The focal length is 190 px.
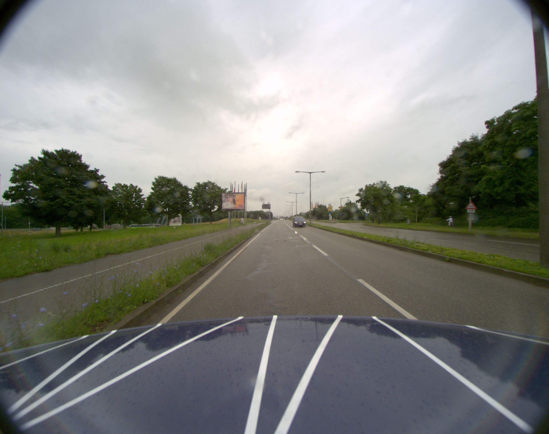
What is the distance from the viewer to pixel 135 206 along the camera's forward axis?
1862 inches

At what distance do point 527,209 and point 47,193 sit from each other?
60.9m

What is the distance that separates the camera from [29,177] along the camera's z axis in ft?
92.8

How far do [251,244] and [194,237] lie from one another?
5.19 metres

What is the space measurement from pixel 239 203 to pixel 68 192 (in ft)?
89.5

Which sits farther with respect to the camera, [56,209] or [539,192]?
[56,209]

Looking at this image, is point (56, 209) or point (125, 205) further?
point (125, 205)

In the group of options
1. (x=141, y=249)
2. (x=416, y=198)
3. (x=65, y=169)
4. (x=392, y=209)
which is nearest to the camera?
(x=141, y=249)

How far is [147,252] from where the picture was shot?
8.89 metres

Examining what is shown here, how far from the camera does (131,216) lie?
48.9 m

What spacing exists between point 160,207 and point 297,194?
144ft

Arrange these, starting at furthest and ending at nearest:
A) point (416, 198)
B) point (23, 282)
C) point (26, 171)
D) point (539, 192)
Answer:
point (26, 171) → point (416, 198) → point (23, 282) → point (539, 192)

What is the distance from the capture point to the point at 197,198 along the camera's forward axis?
5604 centimetres

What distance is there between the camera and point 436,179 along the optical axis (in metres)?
30.5

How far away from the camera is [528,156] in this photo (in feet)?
43.8

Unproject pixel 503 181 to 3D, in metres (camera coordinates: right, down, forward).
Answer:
(22.57, -3.73, 19.10)

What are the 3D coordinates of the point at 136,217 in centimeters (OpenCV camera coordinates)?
(-3991, -59, 5512)

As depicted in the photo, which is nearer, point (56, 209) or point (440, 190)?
point (440, 190)

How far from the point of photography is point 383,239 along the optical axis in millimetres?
11358

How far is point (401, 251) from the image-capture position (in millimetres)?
8219

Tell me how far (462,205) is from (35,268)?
4562cm

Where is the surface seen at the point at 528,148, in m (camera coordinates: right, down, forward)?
(16.94, -4.75, 12.93)

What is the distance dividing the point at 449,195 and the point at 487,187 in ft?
28.3
